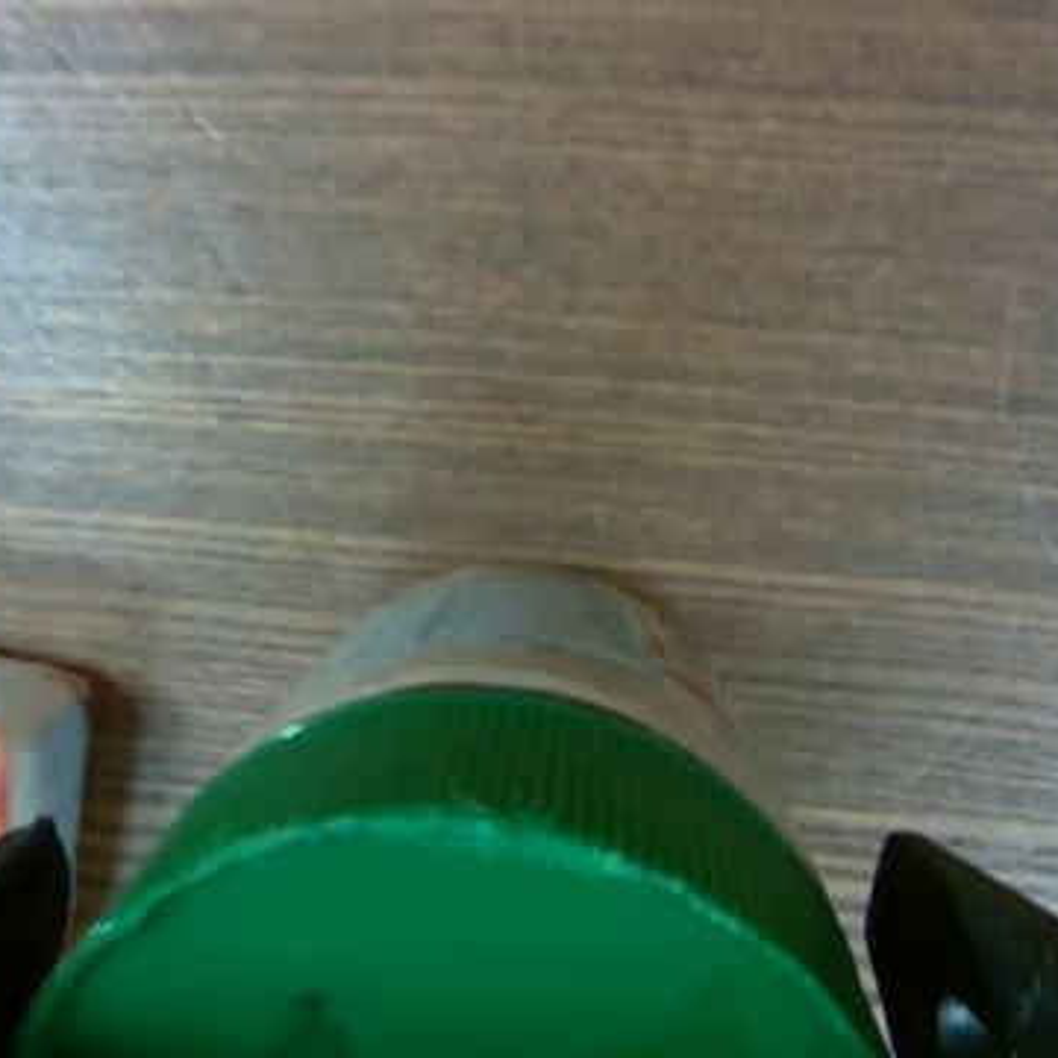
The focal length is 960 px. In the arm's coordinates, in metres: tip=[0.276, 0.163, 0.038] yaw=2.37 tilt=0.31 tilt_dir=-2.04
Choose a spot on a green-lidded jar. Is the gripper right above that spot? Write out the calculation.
Green-lidded jar: pixel (486, 871)
Where the gripper would land: (464, 876)
Error right in the picture ~ 0.004 m
Error up in the picture ~ 0.015 m
Picture right, in the arm's axes = (cos(yaw), sin(yaw)) = (cos(2.37), sin(2.37)) = (-0.717, 0.697)
Picture up, in the arm's axes = (-sin(yaw), cos(yaw)) = (-0.697, -0.717)
Move = error right * picture right + error up * picture up = 0.004 * (-0.717, 0.697) + 0.015 * (-0.697, -0.717) = (-0.013, -0.008) m
New position = tip + move = (0.276, 0.163) + (-0.013, -0.008) = (0.263, 0.155) m
Length of the move = sqrt((-0.013)**2 + (-0.008)**2) = 0.015 m
Lined up (within 0.02 m)? 0.015 < 0.02, so yes
